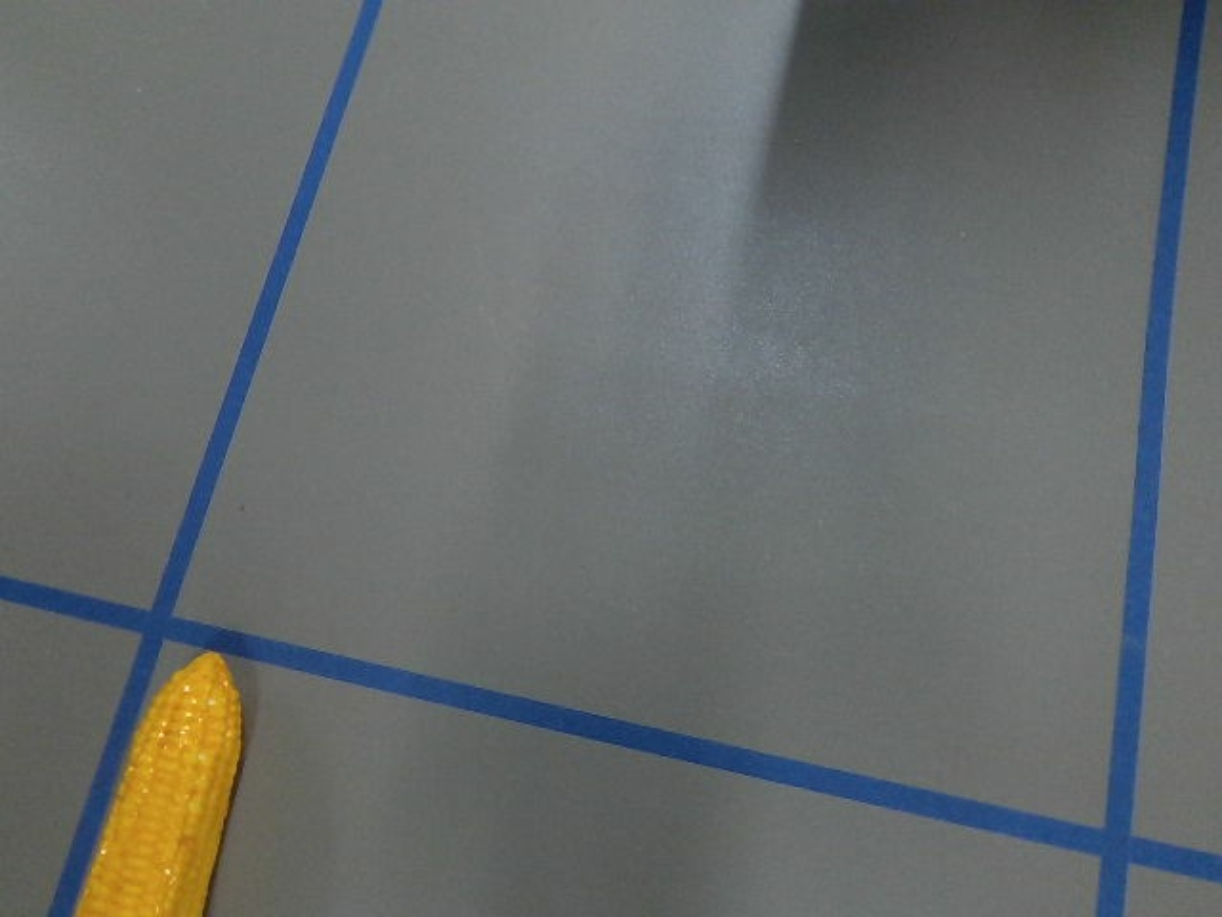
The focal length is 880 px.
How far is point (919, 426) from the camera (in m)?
0.383
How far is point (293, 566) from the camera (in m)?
0.386
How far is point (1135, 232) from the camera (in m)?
0.398
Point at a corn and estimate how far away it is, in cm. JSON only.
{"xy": [159, 845], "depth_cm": 32.6}
